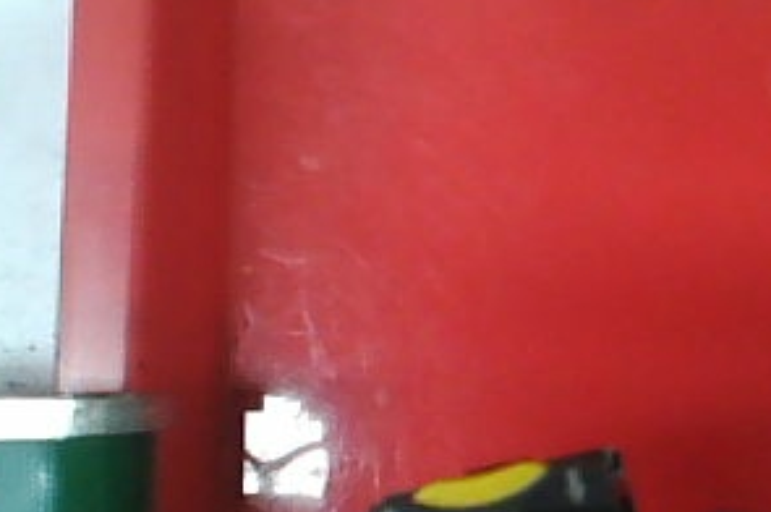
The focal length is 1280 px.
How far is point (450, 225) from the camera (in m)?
0.250
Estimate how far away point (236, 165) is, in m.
0.242
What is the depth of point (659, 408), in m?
0.249
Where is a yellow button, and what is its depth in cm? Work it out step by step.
Position in the image: (492, 487)
Edge pixels: (417, 504), (545, 474)
Apparent size = √((545 − 417)² + (504 − 474)²) = 131 px
Physical size ≈ 1.1 cm
Distance = focal length × physical size ÷ apparent size = 1280 × 1.1 ÷ 131 = 10.7 cm
